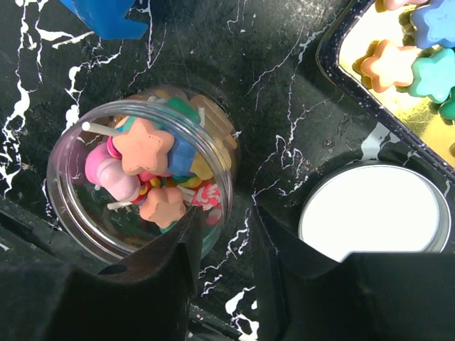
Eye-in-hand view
Relative to the camera, the jar @ x=109, y=190 sits at a depth of 14.2 cm.
To grasp the gold tray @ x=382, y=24, the jaws have to slide right.
The fingertips would draw even with the white lid after a forward move of 2.0 cm.
Along the tool axis, the gold tray sits beyond the tool tip by 6.7 cm.
To line the gripper up with the jar @ x=109, y=190, it needs to move 5.4 cm left.
